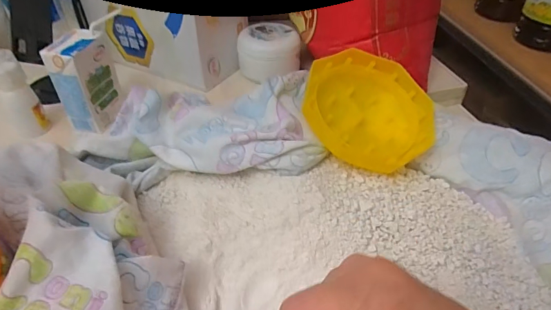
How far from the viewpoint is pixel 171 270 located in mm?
310

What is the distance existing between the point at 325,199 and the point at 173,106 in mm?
200

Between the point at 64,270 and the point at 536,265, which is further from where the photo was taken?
the point at 536,265

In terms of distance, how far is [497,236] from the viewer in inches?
14.91

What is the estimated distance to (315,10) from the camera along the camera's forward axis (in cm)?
48.8

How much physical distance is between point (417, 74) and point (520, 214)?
0.677 ft

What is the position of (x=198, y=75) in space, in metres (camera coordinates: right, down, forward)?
(-0.106, -0.109, 0.530)

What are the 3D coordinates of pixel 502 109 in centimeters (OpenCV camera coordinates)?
(61.1, -12.2, 104.1)

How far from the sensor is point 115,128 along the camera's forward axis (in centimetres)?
46.6

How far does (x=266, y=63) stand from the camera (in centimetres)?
54.2

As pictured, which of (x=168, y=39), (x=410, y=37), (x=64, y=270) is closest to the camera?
(x=64, y=270)

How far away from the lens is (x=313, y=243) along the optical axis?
0.352m

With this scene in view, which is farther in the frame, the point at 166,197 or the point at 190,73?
the point at 190,73

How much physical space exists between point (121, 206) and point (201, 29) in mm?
277

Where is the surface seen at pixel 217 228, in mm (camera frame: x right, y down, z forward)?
(-56, 70, 369)

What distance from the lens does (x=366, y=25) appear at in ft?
1.506

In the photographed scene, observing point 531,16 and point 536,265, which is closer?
point 536,265

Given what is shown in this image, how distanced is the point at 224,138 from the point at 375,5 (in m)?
0.240

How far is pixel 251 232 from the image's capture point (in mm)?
365

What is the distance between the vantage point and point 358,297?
0.153 m

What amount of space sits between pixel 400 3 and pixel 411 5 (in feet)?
0.049

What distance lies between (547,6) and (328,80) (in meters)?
0.876

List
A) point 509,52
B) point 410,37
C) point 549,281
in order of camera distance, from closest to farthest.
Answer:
point 549,281 < point 410,37 < point 509,52
